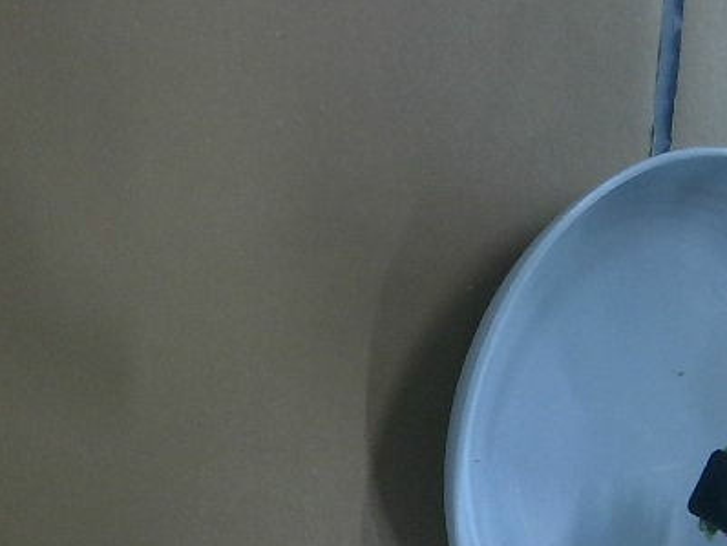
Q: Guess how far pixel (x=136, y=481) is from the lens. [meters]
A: 0.225
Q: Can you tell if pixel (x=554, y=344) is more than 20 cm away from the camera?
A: yes
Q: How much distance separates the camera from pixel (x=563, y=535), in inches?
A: 11.5
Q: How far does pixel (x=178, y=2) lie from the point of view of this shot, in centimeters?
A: 22.3
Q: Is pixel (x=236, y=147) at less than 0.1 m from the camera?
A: no
